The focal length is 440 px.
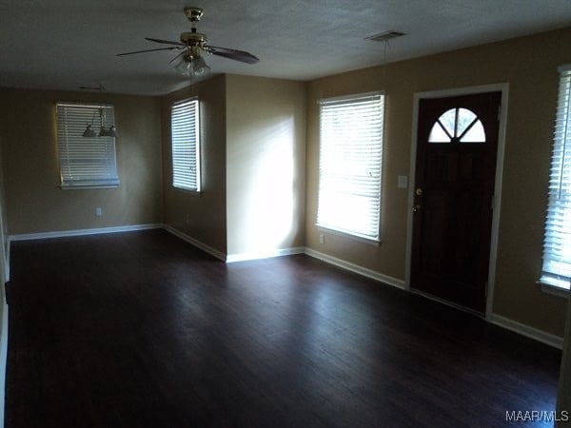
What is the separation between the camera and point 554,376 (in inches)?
117

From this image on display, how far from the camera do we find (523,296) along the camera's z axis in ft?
11.9

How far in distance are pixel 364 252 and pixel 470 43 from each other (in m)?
2.55

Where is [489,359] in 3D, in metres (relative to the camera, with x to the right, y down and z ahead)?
(1.50, 1.07, 3.20)

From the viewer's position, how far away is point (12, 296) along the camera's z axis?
14.6 ft

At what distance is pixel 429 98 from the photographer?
14.2 feet

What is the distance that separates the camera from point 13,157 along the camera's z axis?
6.91 m

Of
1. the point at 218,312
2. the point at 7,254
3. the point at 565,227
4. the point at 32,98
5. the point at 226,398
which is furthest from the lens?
the point at 32,98

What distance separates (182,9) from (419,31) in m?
1.84

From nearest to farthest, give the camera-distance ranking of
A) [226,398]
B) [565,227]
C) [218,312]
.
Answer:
[226,398] → [565,227] → [218,312]

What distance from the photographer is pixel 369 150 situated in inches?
200

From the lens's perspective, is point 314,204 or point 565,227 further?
point 314,204

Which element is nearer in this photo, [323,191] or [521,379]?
[521,379]

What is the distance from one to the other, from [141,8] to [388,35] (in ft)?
6.36

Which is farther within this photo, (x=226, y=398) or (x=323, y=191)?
(x=323, y=191)

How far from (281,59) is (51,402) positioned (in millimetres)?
3669

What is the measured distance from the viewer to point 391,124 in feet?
15.7

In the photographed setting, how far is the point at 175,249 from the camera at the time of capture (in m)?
6.57

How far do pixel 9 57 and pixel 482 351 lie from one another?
5271 mm

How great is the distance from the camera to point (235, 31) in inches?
138

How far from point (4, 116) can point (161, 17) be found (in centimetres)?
504

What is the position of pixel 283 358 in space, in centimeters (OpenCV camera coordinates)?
(-2, 106, 320)

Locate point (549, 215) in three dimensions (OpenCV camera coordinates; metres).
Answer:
(2.07, 0.01, 3.41)
